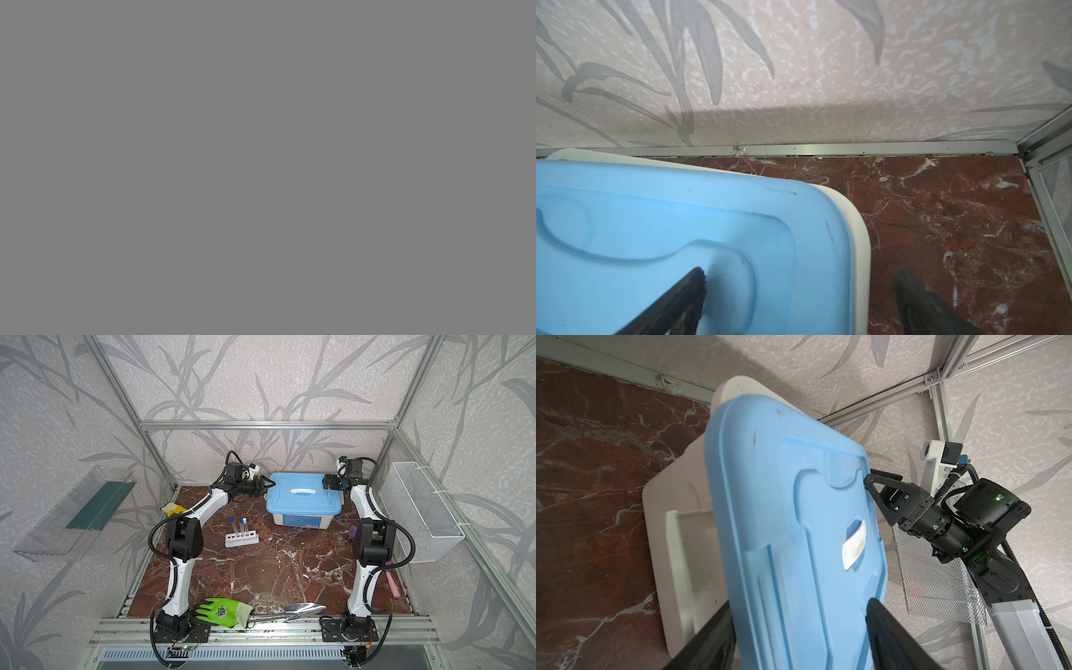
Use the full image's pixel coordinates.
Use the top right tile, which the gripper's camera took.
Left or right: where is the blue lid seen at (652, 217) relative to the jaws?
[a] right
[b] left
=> [b]
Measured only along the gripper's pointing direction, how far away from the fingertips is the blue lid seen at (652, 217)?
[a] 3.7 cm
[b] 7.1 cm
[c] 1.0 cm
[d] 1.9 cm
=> [a]
